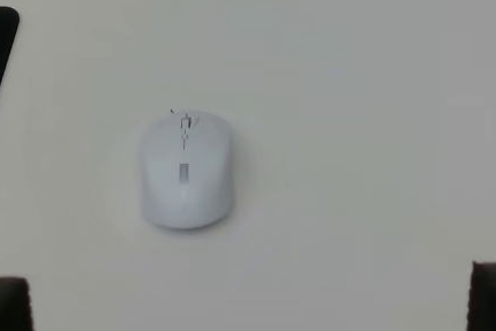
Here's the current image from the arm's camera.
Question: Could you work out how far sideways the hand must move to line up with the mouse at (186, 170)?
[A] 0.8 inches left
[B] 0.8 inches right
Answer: [A]

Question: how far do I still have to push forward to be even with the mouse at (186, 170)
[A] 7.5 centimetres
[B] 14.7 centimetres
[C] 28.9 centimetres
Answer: [C]

